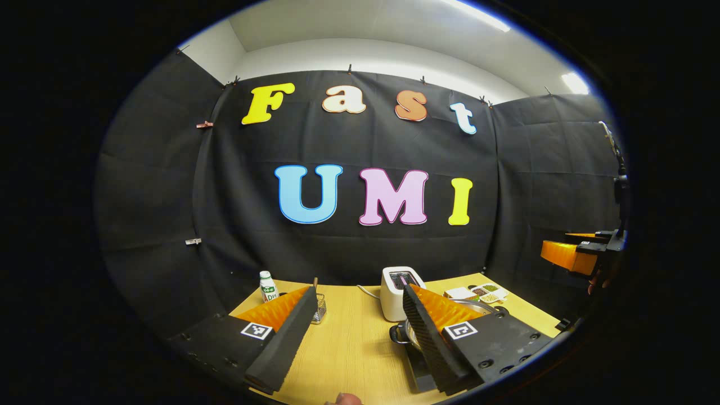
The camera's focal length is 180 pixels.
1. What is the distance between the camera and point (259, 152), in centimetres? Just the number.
80.8
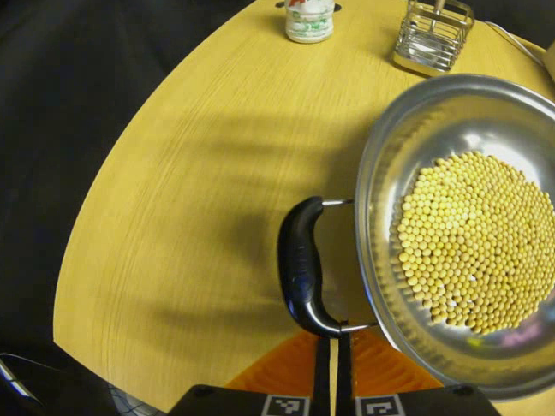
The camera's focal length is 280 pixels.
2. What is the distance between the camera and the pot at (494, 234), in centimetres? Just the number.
18.6
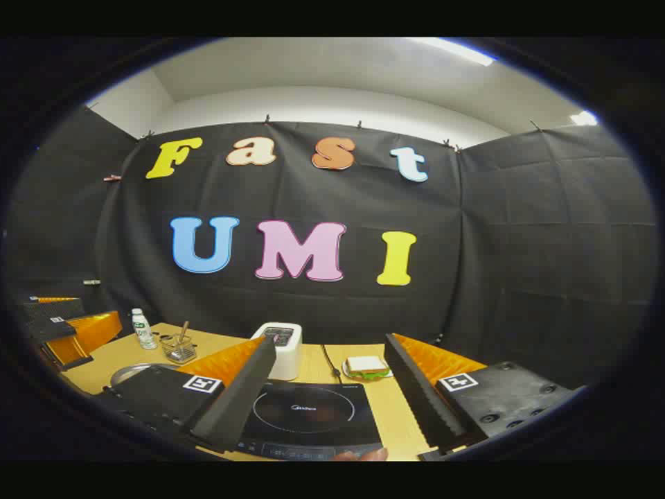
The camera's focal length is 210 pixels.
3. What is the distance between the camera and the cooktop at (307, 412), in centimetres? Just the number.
30.5
